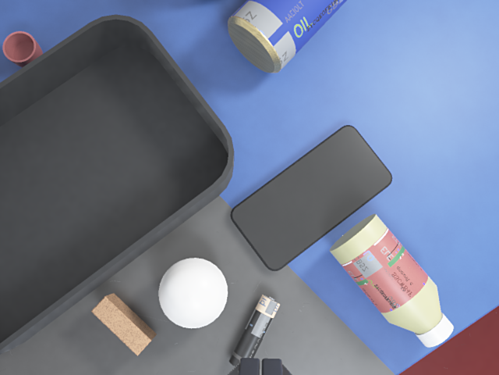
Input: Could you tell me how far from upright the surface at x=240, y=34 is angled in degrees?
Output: 0°.
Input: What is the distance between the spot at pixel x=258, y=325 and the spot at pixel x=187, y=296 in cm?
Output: 7.7 cm.
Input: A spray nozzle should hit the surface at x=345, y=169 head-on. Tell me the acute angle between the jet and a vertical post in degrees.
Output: 0°.
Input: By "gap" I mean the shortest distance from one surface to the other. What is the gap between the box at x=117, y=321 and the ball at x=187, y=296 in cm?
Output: 2.3 cm.
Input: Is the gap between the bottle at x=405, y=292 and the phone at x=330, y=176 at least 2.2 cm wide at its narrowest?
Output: Nope.
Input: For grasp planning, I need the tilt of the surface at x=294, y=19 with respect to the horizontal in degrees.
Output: 31°.
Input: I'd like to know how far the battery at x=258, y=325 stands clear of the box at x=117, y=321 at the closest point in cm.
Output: 6.9 cm.
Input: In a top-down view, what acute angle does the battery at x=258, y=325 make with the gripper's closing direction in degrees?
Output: 64°.
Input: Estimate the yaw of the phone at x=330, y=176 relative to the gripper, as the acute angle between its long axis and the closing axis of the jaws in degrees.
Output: 38°.
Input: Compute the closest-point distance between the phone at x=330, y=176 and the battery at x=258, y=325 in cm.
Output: 2.3 cm.
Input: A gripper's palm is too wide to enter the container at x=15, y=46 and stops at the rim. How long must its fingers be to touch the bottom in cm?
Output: 1.5 cm.
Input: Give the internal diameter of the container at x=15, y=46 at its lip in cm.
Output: 2.7 cm.
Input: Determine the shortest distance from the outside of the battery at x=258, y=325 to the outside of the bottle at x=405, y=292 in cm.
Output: 6.5 cm.
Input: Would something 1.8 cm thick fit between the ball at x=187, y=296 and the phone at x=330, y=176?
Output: Yep.
